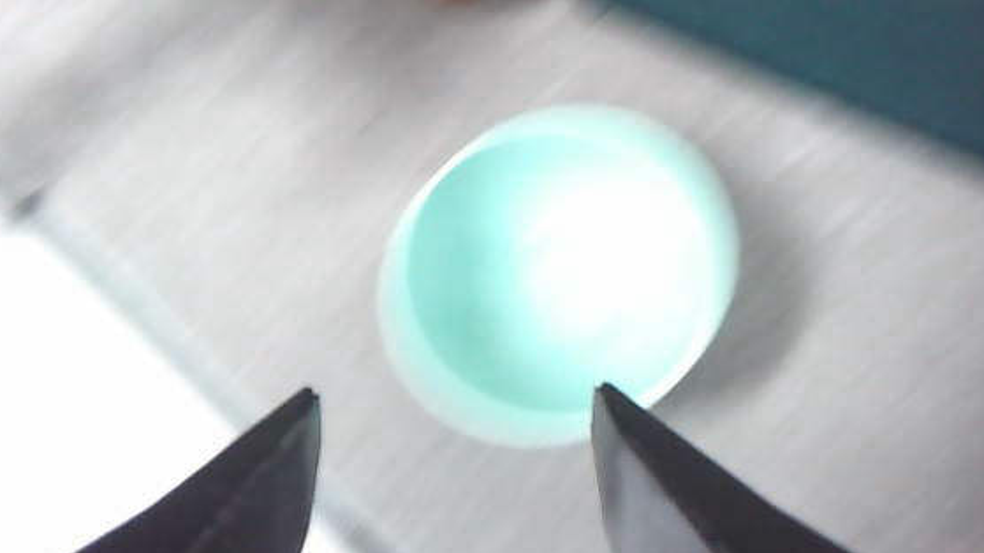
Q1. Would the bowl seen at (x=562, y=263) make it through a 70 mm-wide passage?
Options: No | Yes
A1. No

